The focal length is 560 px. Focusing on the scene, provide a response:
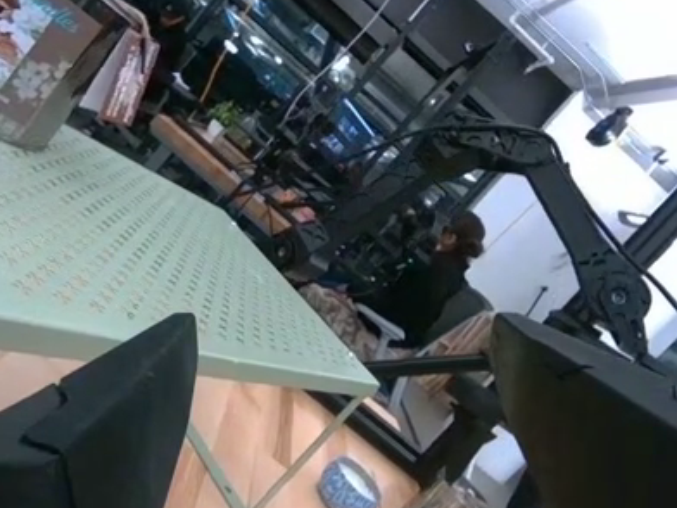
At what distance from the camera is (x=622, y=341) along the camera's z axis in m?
0.570

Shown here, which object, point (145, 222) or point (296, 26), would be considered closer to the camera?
point (145, 222)

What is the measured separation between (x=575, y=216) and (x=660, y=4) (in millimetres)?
3565

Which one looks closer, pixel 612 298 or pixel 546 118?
pixel 612 298

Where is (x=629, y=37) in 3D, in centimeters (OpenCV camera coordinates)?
(188.7, -141.5, 374.5)

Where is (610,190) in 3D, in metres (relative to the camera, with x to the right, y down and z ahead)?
(1.925, -0.451, 4.110)

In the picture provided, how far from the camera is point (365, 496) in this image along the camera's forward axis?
1.948 ft

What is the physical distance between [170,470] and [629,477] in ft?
0.220

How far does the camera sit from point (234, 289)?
392mm

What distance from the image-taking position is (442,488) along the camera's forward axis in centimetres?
64.2

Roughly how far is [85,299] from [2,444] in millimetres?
177

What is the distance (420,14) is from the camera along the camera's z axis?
420.3 centimetres

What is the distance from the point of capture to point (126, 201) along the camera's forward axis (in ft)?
1.237

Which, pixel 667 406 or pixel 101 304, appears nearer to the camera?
pixel 667 406

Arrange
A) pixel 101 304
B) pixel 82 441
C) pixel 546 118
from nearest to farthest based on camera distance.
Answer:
1. pixel 82 441
2. pixel 101 304
3. pixel 546 118

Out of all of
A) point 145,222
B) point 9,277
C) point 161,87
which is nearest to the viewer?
point 9,277

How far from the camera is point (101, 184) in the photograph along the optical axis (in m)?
0.366

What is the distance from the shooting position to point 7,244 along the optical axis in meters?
0.208

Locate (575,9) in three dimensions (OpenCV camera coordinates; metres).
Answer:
(1.601, -1.659, 3.872)

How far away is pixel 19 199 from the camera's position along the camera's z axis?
0.250 m

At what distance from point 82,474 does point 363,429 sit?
86.3 cm

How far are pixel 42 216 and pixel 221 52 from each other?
3.744 meters

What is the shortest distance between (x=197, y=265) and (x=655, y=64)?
4179mm
